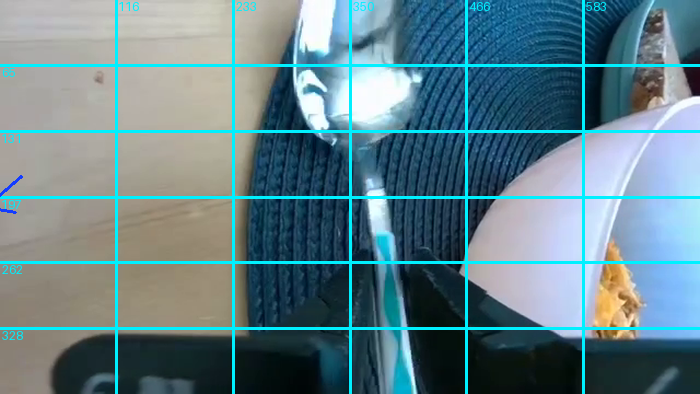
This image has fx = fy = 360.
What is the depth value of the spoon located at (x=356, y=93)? 114 millimetres
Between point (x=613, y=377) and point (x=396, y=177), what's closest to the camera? Point (x=613, y=377)
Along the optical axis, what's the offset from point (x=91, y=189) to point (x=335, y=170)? 29 millimetres
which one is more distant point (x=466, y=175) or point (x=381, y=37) Point (x=466, y=175)
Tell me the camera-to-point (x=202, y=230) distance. 99 millimetres
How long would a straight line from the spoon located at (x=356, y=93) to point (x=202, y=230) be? 63 millimetres
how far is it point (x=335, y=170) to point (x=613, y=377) 91 millimetres
